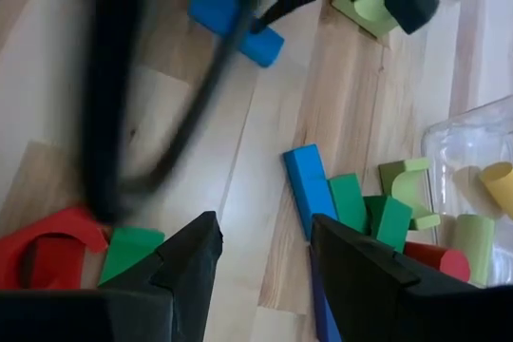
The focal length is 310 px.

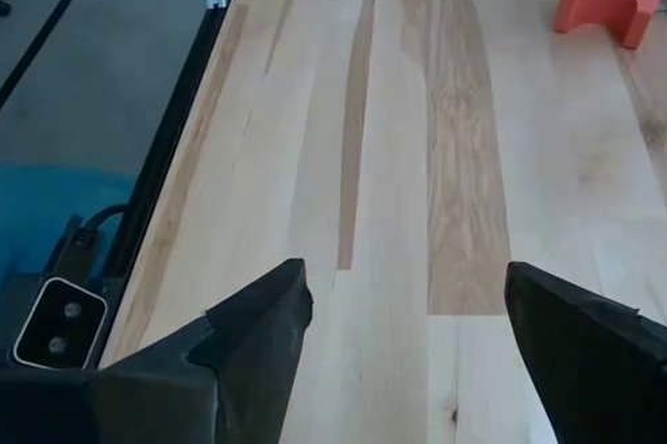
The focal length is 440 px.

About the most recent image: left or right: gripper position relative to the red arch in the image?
left

